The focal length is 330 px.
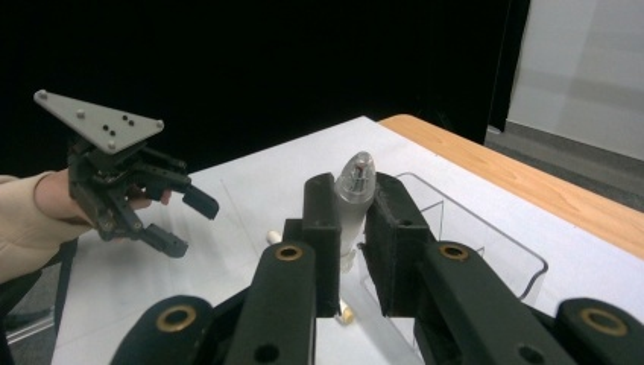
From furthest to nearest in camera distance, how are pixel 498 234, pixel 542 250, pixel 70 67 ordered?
pixel 70 67, pixel 542 250, pixel 498 234

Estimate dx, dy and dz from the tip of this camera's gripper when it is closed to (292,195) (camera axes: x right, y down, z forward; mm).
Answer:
(-49, 12, 343)

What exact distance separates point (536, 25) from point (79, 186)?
1.813 meters

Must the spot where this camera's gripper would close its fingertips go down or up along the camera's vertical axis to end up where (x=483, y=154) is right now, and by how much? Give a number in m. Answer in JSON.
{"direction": "up", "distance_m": 0.049}

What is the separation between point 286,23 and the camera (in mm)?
1040

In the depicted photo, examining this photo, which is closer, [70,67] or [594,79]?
[70,67]

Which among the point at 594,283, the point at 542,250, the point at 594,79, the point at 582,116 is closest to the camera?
the point at 594,283

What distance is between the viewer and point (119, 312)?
1.065 ft

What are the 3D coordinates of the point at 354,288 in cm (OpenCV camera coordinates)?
(3.1, 10.0, 31.2)

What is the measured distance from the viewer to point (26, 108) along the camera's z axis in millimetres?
809

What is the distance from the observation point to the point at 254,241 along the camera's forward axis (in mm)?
387

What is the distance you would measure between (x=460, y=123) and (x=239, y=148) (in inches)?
36.42

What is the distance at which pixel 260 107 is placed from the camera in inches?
43.63

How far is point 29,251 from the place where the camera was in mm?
334

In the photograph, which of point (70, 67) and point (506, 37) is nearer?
point (70, 67)

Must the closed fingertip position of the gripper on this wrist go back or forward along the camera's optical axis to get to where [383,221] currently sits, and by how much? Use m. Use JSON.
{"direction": "back", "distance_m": 0.029}

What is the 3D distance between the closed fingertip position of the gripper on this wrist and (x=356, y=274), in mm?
230

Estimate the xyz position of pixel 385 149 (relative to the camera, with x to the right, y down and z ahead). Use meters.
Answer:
(0.101, -0.051, 0.526)

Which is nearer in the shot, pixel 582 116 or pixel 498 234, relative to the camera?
pixel 498 234

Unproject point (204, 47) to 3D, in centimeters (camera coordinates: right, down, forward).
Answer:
(-33.9, -38.7, 95.2)

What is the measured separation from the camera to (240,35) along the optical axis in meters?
0.990

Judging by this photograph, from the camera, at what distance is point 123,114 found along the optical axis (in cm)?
29.5

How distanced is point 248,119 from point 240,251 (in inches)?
31.44

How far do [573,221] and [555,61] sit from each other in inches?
56.79

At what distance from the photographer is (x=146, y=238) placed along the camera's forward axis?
29.6cm

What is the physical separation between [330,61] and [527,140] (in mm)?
1166

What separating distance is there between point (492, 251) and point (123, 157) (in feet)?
1.032
